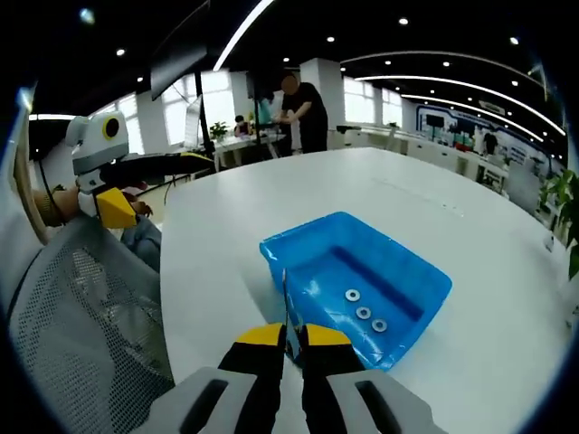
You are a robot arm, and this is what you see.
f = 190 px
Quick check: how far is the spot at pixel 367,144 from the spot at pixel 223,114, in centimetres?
I get 314.2 cm.

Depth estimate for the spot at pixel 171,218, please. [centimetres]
39.5 cm.

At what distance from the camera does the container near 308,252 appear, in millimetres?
Estimated at 237 mm.

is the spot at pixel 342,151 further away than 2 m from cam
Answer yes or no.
No.

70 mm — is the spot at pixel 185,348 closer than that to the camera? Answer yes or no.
No.

